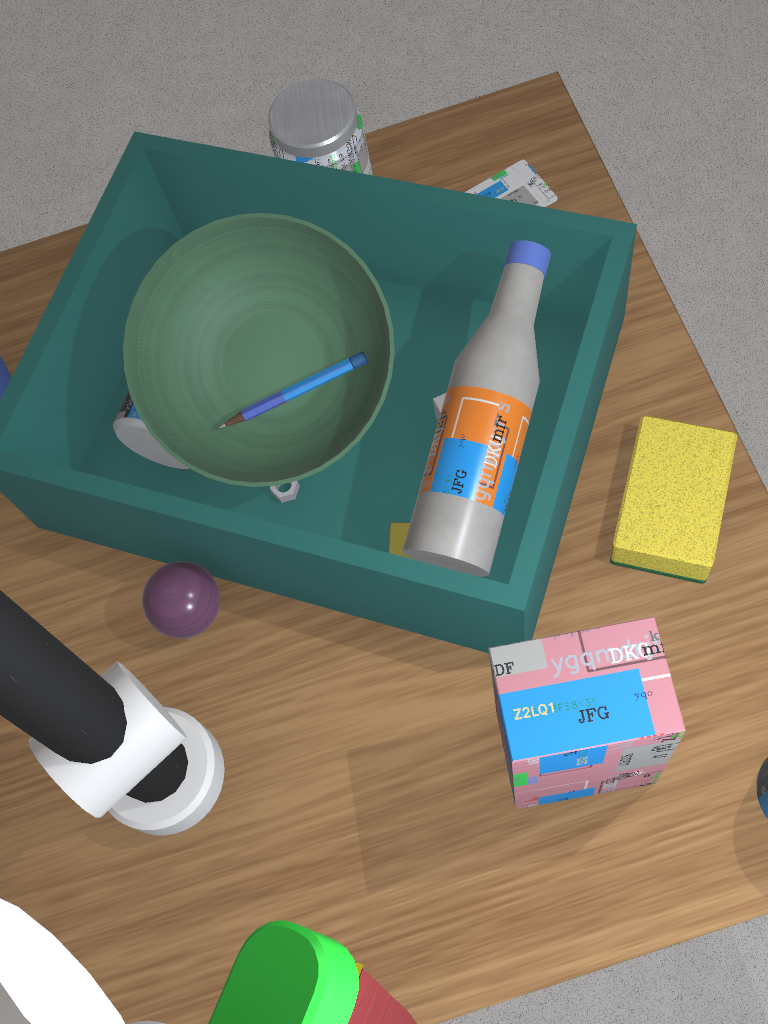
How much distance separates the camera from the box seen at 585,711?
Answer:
From where the picture was taken, the box seen at 585,711 is about 626 millimetres away.
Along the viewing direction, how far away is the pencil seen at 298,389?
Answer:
From the lens, the pencil seen at 298,389 is about 827 millimetres away.
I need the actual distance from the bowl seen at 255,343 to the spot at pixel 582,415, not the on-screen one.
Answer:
A string stretched from the bowl seen at 255,343 to the spot at pixel 582,415 would measure 259 millimetres.
